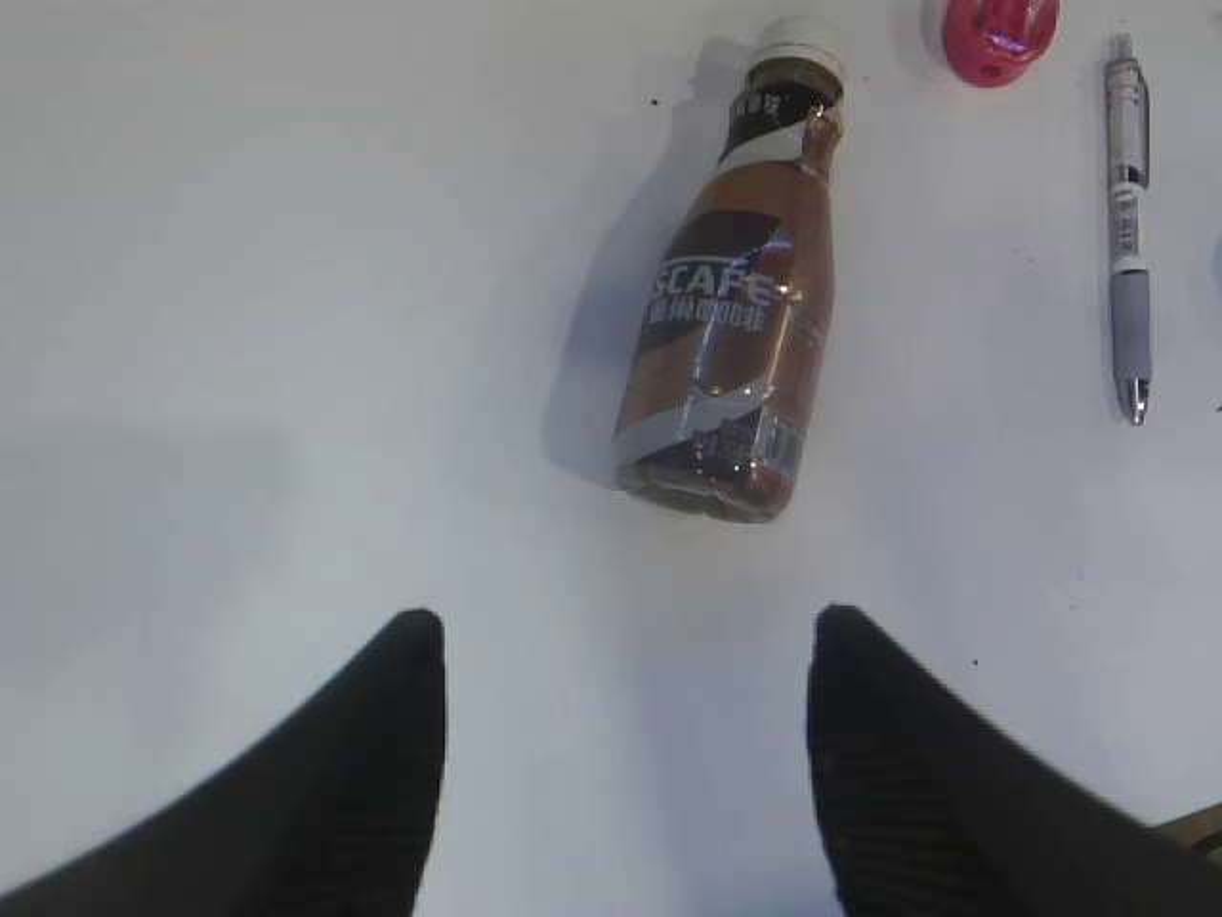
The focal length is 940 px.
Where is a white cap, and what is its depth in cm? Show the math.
Pixel: (812, 39)
Endpoints: (761, 37), (842, 53)
Size in the image = sqrt((842 - 761)^2 + (53 - 37)^2) = 83 px
Physical size ≈ 2.7 cm
Distance from the camera = focal length * physical size / size in the image = 940 * 2.7 / 83 = 30.6 cm
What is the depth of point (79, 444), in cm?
30.5
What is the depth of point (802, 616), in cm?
32.2
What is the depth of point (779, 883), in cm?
30.9
